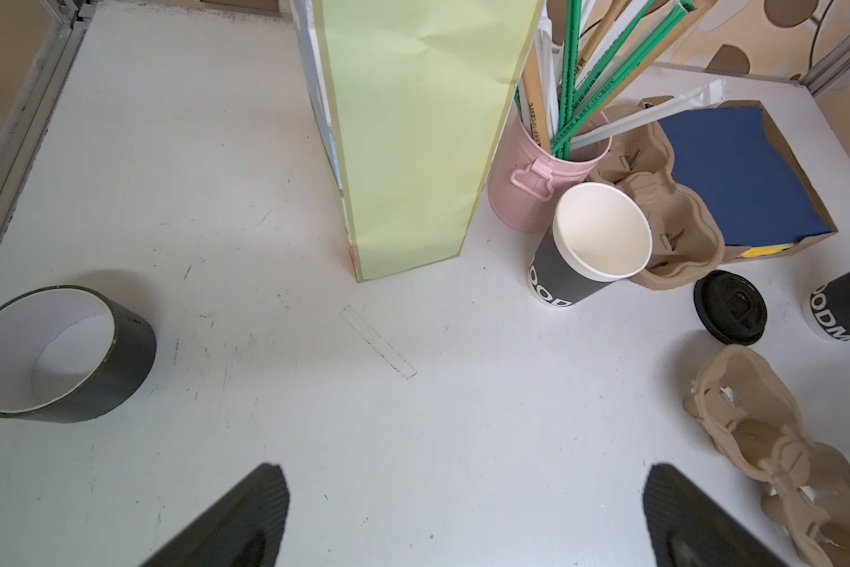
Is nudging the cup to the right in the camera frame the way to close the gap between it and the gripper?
No
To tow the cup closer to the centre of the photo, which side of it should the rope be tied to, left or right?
Left
